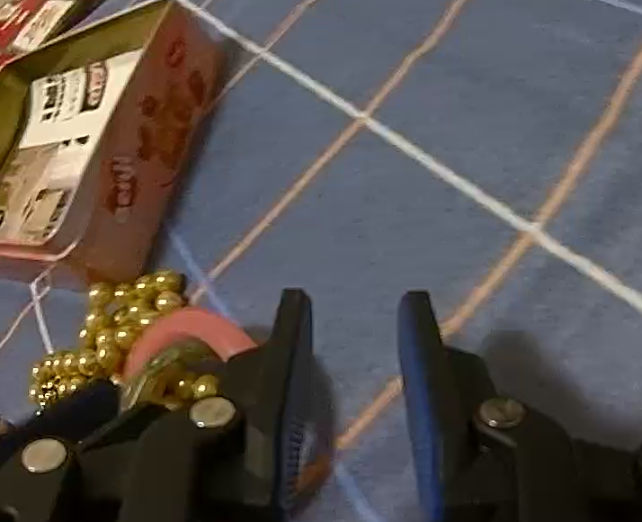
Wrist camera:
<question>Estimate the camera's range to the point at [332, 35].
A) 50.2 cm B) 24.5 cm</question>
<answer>B</answer>
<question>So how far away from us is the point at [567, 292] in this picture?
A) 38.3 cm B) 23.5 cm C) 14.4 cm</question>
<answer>C</answer>
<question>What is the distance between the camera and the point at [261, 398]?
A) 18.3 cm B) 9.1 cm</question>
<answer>B</answer>
